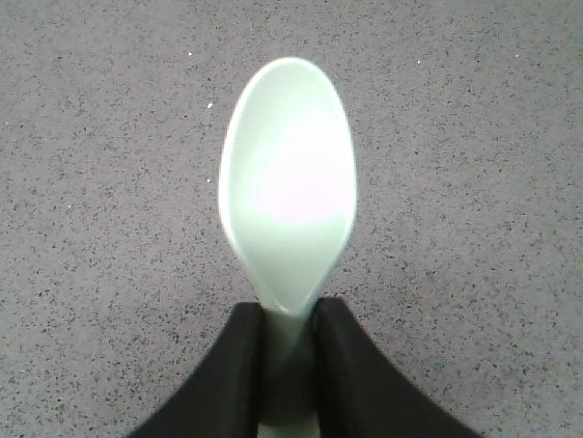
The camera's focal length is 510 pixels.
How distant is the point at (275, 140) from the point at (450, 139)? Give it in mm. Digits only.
368
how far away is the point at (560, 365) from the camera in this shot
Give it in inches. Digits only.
14.5
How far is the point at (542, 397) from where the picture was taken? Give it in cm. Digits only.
36.0
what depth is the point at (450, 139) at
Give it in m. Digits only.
0.445
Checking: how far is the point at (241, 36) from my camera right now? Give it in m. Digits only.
0.492
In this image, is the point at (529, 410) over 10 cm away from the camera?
yes
